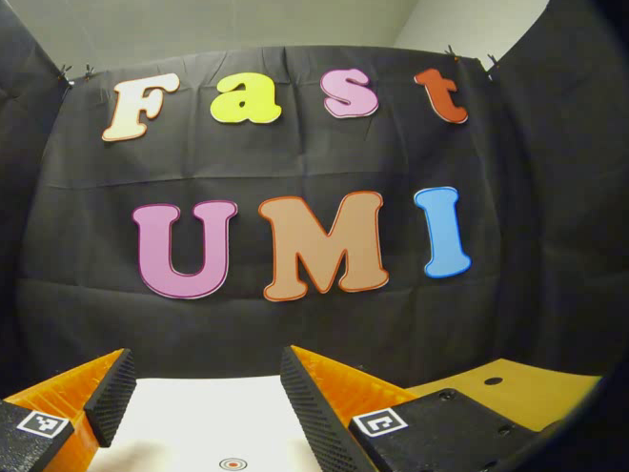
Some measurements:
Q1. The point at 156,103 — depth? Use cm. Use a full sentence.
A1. The point at 156,103 has a depth from the camera of 80.3 cm.

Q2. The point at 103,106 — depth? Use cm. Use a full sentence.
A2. The point at 103,106 has a depth from the camera of 77.4 cm.

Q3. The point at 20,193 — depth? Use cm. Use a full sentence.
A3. The point at 20,193 has a depth from the camera of 58.0 cm.

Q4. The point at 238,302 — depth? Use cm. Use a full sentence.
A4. The point at 238,302 has a depth from the camera of 73.0 cm.

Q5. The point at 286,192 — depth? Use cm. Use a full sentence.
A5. The point at 286,192 has a depth from the camera of 79.4 cm.

